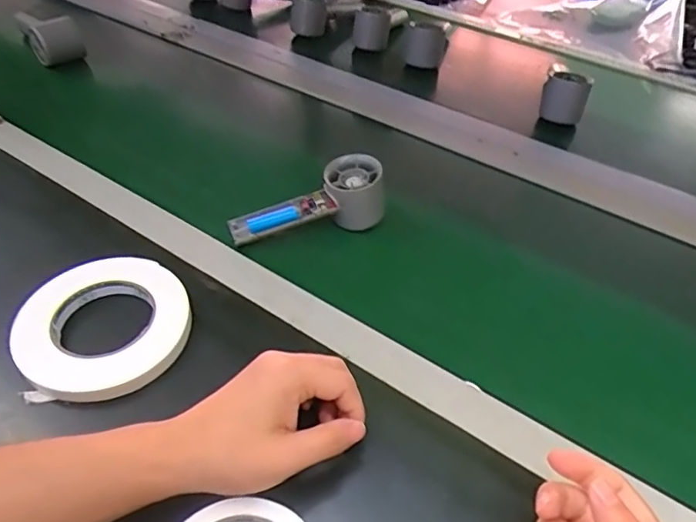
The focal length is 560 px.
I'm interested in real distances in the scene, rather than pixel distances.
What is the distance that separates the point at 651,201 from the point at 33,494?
0.671 metres

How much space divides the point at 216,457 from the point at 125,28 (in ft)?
2.878

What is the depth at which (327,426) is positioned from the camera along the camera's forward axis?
0.368 m

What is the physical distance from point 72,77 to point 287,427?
0.823 metres

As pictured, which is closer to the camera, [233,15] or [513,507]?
[513,507]

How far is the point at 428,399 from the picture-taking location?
1.417 feet

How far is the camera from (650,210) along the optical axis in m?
0.666

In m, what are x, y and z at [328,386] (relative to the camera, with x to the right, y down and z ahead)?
(-0.013, 0.082, 0.370)

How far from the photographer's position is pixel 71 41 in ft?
2.599

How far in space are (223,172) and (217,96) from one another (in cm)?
25.4

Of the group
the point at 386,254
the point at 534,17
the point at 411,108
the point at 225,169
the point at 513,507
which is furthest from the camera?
the point at 225,169

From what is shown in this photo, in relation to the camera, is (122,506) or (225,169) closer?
(122,506)

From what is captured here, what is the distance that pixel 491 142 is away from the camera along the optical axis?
70.3cm

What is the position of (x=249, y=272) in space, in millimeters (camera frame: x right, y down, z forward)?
(-92, 11, 529)

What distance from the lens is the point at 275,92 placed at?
2.839 feet

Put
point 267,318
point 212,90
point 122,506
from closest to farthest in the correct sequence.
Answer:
point 122,506 → point 267,318 → point 212,90

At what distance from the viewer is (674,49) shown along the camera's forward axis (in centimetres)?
88.2

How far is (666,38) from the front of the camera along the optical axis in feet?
3.062

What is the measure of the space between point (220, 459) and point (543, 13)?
0.988 metres

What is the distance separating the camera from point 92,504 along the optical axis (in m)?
0.331

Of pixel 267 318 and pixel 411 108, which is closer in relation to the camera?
pixel 267 318

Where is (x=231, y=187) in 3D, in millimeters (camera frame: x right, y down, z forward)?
(-237, -150, 1145)

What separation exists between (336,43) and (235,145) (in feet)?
0.856
